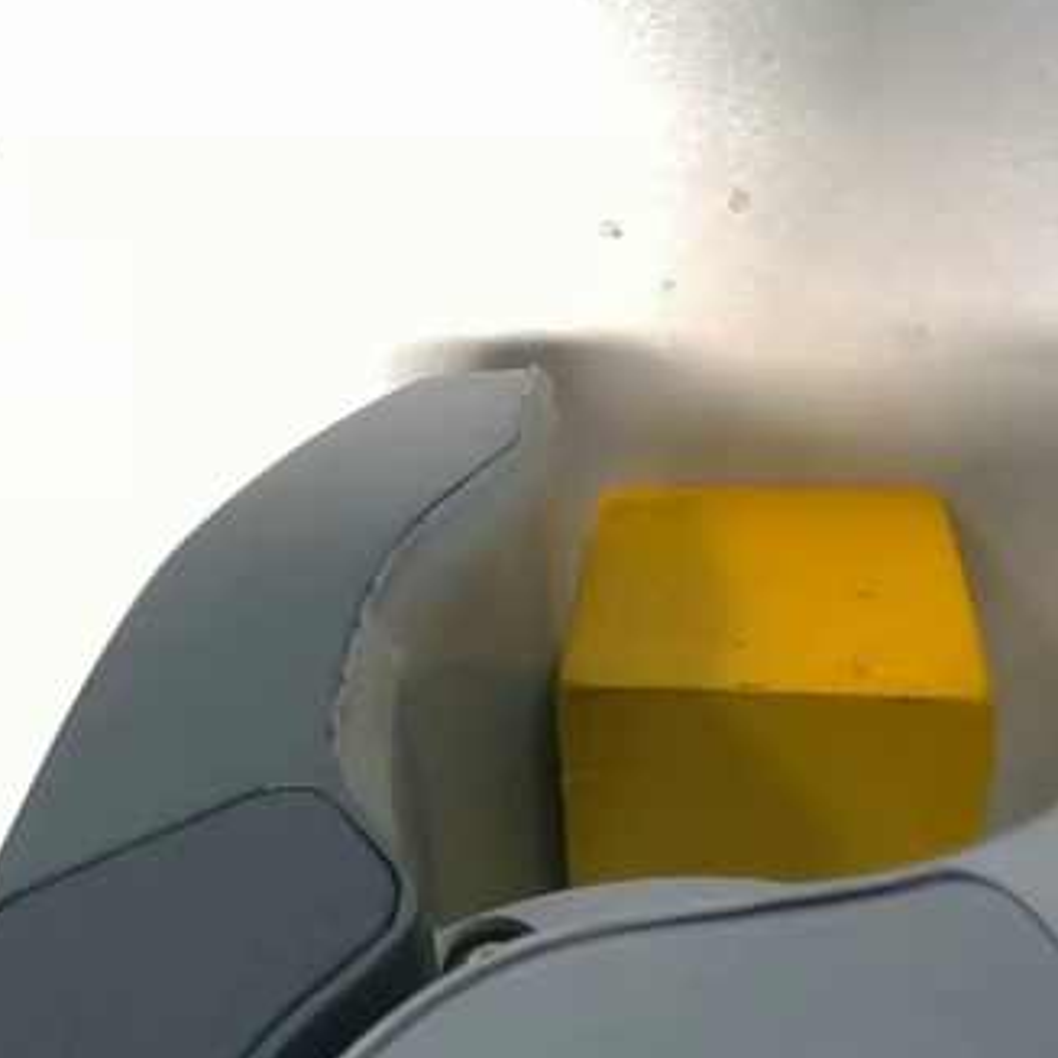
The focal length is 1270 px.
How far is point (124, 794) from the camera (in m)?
0.077
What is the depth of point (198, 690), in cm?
8.3
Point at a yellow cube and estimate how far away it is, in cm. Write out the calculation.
Pixel: (774, 661)
Edges: (560, 686), (987, 680)
Size in the image = √((987 − 560)² + (686 − 680)²) = 427 px
Real size ≈ 3.9 cm
Distance = focal length × real size ÷ size in the image = 1270 × 3.9 ÷ 427 = 11.6 cm
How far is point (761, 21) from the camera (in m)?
0.125
